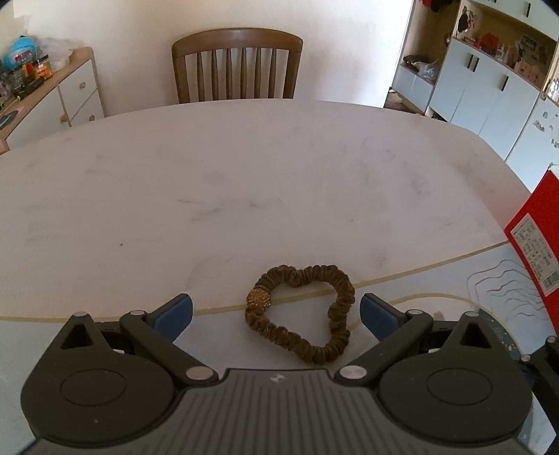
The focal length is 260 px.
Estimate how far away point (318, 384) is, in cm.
5.6
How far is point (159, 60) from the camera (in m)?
0.74
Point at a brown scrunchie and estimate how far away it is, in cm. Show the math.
Location: (259, 299)
Edges: (247, 305), (346, 317)
Size in the image = √((346 - 247)² + (317 - 305)²) = 100 px
Real size ≈ 6.3 cm
Depth = focal length · real size / size in the image = 260 · 6.3 / 100 = 16.4 cm
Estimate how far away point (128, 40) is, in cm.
62.8
